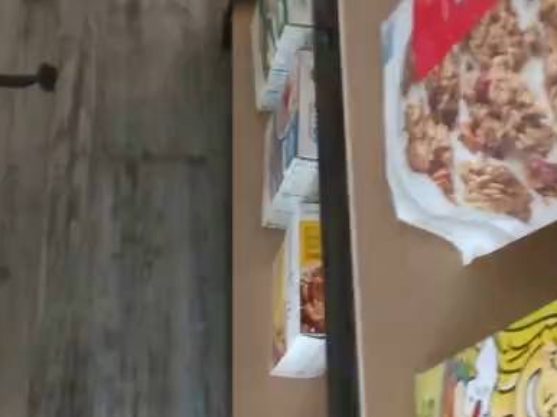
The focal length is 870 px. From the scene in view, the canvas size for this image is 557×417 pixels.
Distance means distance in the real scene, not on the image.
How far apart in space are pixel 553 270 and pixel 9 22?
3.305 feet

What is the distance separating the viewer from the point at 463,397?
0.282 meters

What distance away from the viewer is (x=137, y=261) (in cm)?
108.6

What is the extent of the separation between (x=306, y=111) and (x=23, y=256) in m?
0.422

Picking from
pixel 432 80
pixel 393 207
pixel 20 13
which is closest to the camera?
pixel 432 80

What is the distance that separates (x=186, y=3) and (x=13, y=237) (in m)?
0.410

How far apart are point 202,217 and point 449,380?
2.754 ft

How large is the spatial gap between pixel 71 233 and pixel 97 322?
0.392 feet

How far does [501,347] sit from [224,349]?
820 millimetres

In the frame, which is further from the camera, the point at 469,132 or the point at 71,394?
the point at 71,394

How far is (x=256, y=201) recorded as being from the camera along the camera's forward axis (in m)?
1.057

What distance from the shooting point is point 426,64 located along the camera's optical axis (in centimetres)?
32.4

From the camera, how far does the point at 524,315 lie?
1.144ft

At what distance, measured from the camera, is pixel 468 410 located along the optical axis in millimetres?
276

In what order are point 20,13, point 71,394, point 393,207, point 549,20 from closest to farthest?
point 549,20
point 393,207
point 71,394
point 20,13

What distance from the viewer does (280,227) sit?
104.3 centimetres

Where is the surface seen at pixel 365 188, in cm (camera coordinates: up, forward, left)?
(0.8, 36.1, -3.6)

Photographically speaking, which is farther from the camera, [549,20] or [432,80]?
[432,80]

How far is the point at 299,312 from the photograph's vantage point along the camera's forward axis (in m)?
0.804

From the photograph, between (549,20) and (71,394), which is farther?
(71,394)

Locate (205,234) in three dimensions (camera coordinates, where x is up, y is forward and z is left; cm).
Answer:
(-3.3, 111.1, 9.3)

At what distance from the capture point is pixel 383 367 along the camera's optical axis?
0.334m

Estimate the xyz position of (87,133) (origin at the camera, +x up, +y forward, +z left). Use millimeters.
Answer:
(98, 1144, 249)
